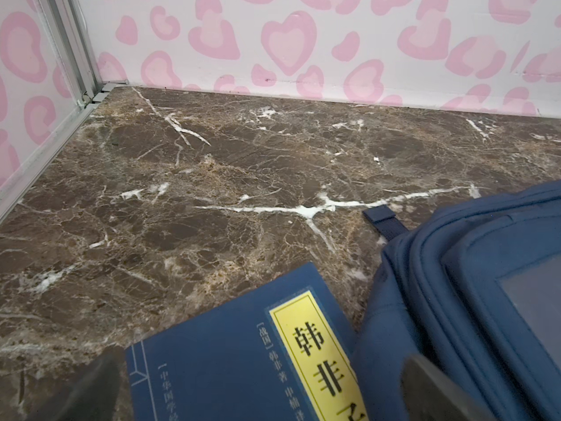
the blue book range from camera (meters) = 0.161
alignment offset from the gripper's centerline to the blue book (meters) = left by 0.005, then down by 0.071
